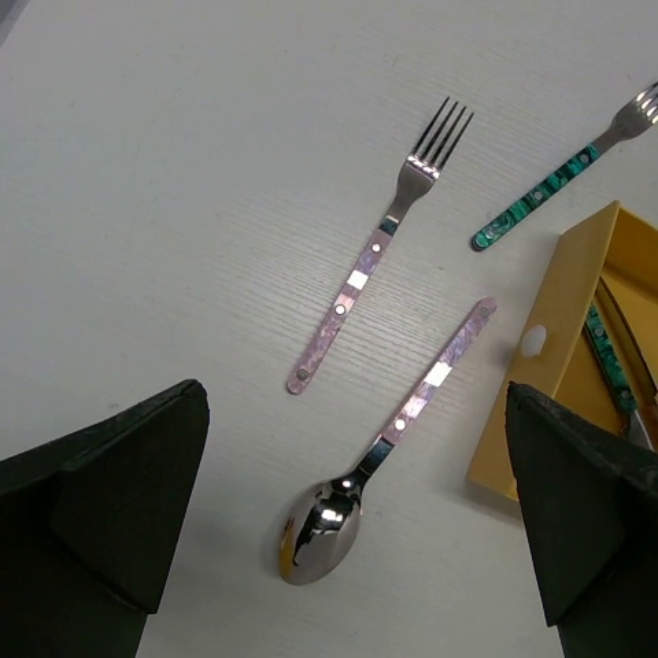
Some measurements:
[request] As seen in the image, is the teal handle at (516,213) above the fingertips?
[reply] yes
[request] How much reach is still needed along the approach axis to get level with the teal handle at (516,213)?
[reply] 21.3 cm
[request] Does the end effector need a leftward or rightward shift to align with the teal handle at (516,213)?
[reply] right
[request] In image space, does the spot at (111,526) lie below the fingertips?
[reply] yes
